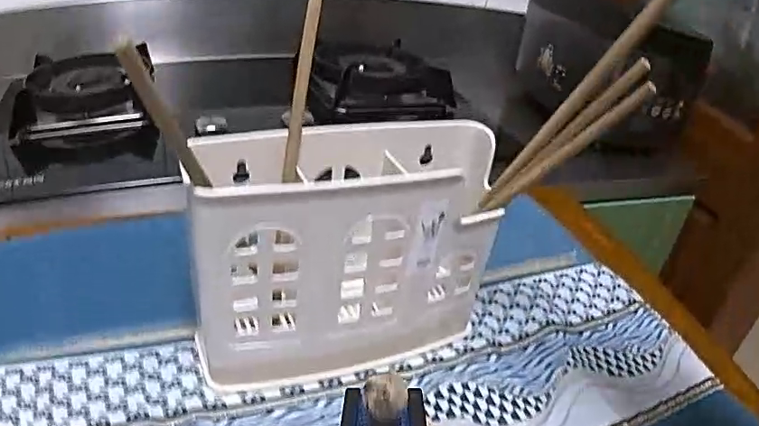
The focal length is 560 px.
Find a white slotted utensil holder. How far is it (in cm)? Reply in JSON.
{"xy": [343, 270], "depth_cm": 30.7}
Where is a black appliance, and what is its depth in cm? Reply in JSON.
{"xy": [574, 25], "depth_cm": 77.7}
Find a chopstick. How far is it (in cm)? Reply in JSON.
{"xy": [153, 103], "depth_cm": 20.6}
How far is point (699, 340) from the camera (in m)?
0.454
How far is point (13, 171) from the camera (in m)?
0.533
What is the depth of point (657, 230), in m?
0.879
